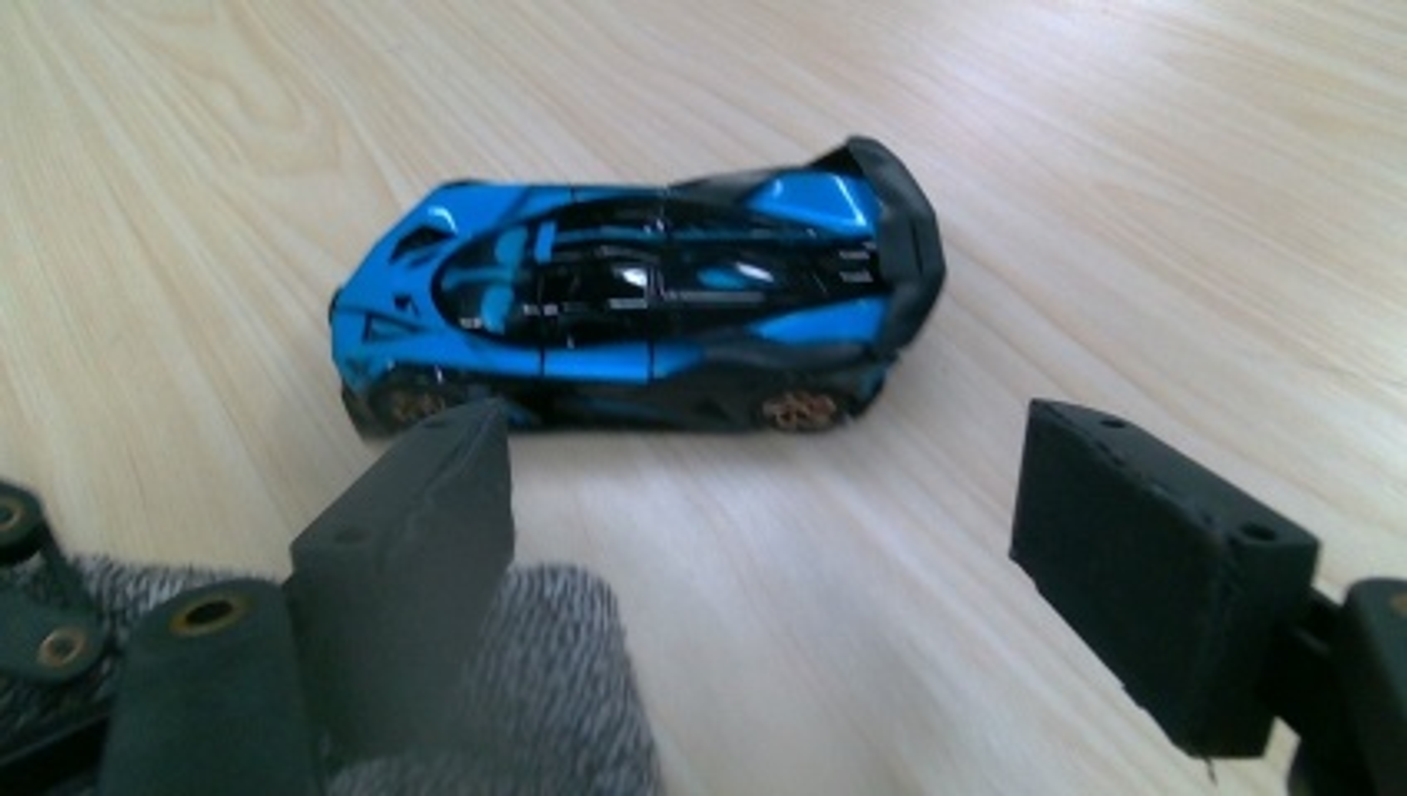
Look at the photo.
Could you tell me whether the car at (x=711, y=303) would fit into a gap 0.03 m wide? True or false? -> False
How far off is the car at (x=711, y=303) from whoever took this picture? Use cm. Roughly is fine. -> 16 cm
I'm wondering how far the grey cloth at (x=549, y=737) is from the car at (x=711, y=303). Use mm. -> 93 mm
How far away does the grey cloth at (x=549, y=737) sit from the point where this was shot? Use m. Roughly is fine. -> 0.13 m
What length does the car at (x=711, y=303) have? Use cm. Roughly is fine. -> 14 cm
